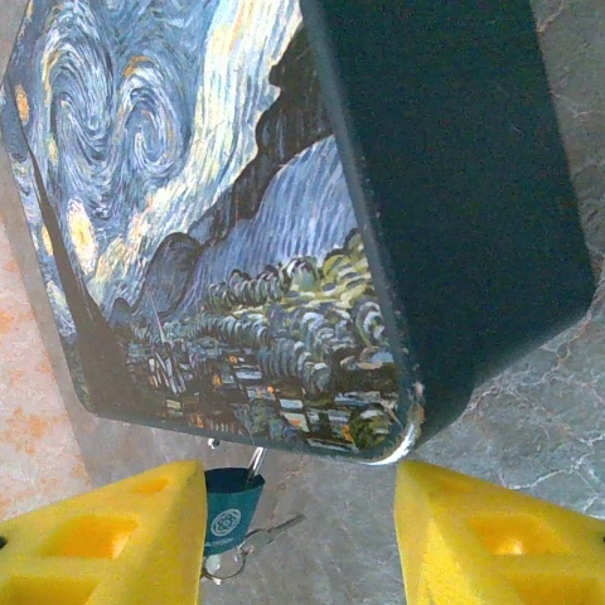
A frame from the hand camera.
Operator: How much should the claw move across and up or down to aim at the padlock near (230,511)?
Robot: left 0.9 inches and down 2.1 inches
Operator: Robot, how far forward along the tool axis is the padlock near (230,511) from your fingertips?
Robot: 1.6 inches
